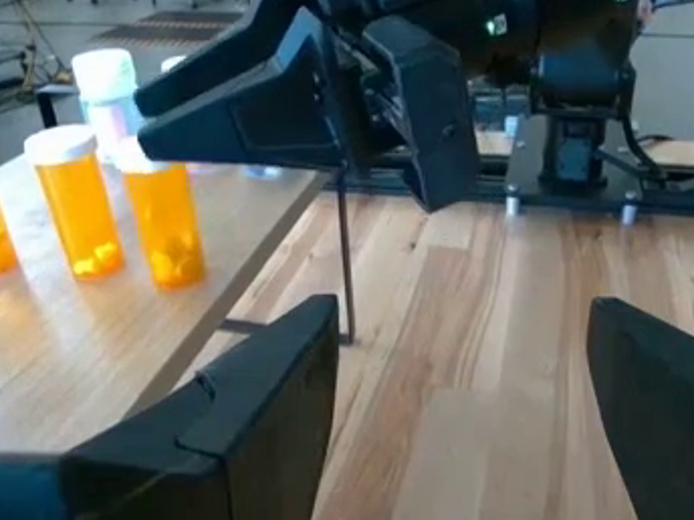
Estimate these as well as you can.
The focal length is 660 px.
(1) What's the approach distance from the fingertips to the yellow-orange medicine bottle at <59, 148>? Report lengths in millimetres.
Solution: 156 mm.
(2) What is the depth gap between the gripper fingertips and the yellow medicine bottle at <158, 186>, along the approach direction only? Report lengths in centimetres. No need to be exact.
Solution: 15 cm.
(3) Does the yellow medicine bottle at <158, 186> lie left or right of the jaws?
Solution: Left.
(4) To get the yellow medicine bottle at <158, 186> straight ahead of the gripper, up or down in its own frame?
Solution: Down.
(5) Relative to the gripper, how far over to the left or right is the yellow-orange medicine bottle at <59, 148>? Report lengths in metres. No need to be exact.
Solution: Left: 0.15 m.
